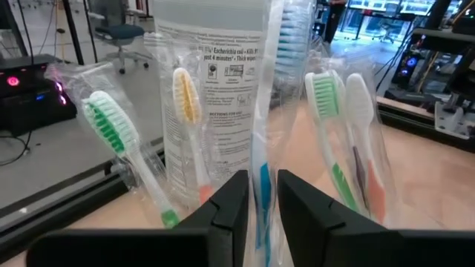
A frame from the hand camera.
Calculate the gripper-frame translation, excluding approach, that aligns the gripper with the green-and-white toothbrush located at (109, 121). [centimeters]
6.1 centimeters left; 2.9 centimeters up
